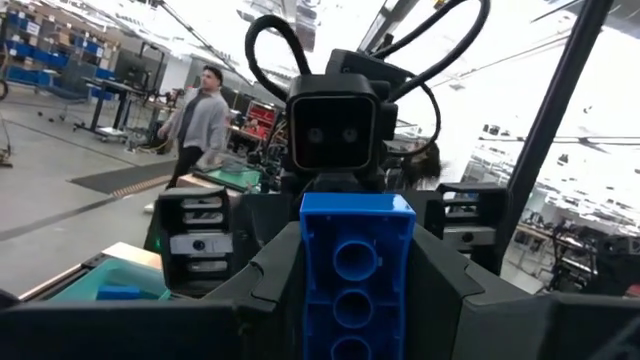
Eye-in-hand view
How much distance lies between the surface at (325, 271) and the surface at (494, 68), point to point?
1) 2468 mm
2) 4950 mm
2
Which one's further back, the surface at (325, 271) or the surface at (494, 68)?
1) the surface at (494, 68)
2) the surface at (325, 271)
1
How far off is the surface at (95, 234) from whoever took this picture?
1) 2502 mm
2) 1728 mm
1
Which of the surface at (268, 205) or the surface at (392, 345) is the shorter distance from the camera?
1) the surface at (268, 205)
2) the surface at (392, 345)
2
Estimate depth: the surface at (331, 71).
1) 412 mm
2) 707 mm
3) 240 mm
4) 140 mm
3
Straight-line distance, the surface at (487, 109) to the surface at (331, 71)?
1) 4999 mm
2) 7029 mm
1
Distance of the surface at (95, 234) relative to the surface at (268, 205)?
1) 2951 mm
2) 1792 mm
1
